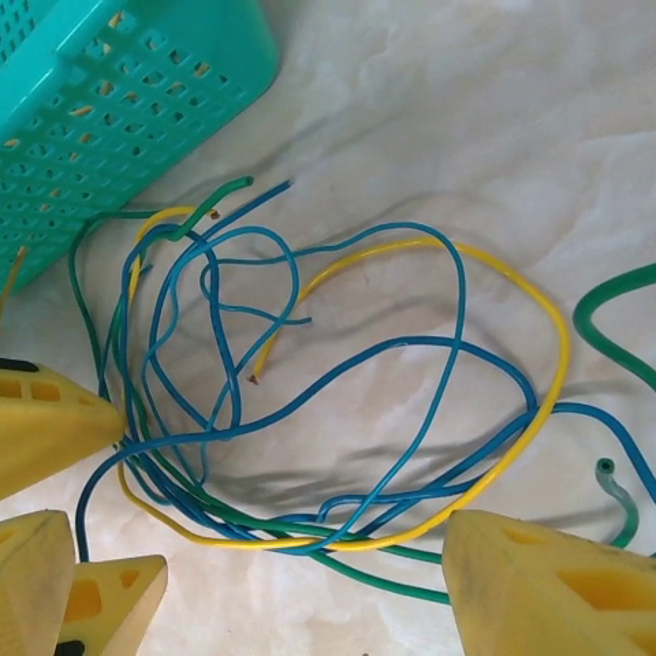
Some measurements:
Estimate the left/right move needed to align the gripper with the teal basket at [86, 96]. A rough figure will do.
Left by 5 centimeters
Along the gripper's pointing direction, how far is the fingertip plane from the teal basket? A rough figure will do.
11 centimeters
Find the gripper-frame vertical offset from the pointing axis to the teal basket. A rough figure will do.
Up by 7 centimeters
